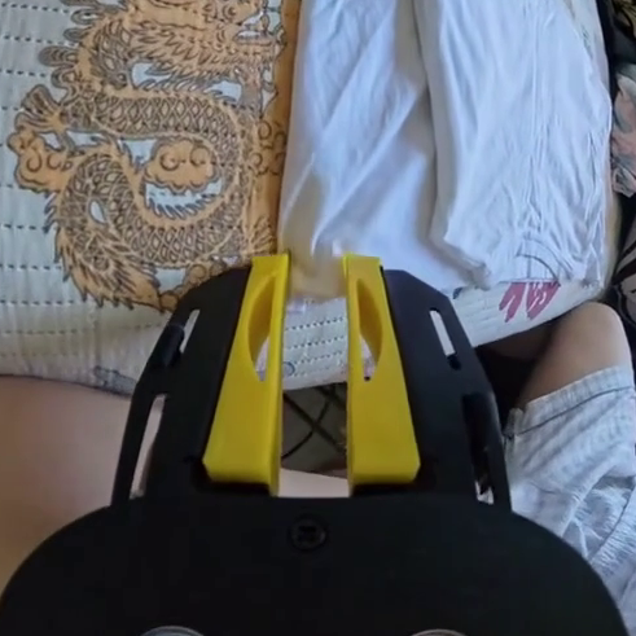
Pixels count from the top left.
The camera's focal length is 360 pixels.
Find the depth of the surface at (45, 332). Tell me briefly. The surface at (45, 332) is at a depth of 14.4 cm.
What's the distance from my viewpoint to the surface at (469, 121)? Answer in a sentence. The distance from the camera to the surface at (469, 121) is 25.4 cm.
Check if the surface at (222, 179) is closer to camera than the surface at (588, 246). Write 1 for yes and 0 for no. 1
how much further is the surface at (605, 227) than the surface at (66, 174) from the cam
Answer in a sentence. In this image, the surface at (605, 227) is behind the surface at (66, 174) by roughly 54.6 cm.
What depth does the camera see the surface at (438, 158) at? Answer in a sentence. The distance between the camera and the surface at (438, 158) comes out to 25.1 cm.
